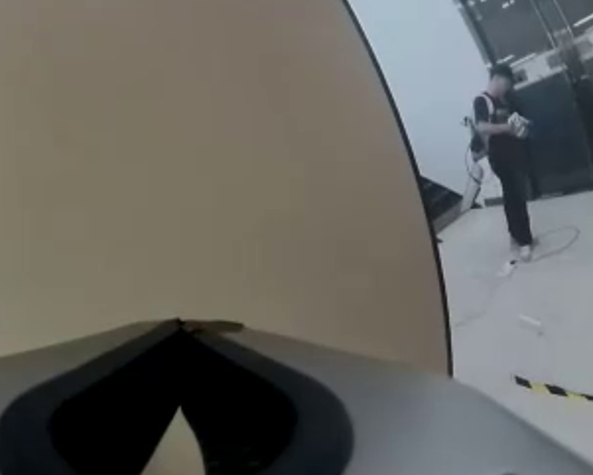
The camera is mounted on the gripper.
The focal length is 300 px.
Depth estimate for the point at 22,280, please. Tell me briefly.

Along the camera's viewing axis, the point at 22,280 is 25.5 cm out.

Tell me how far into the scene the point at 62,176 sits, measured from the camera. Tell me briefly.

The point at 62,176 sits 26.5 cm from the camera.

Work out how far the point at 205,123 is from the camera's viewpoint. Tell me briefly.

In camera coordinates, the point at 205,123 has a depth of 33.7 cm.

